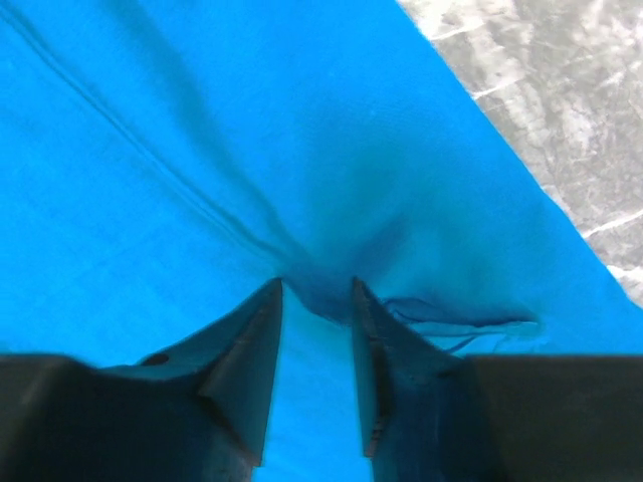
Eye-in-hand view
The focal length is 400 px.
### How far does the camera sit from the point at x=526, y=14? Use cm. Reply in plain English.
Depth: 13.3 centimeters.

### Seen from the camera, which is farther off, the point at x=157, y=92 or the point at x=605, y=446? Reply in plain English.
The point at x=157, y=92 is further away.

### Depth to the point at x=370, y=114, please. Use cm. Reply in plain English.
Somewhere near 13.8 centimeters.

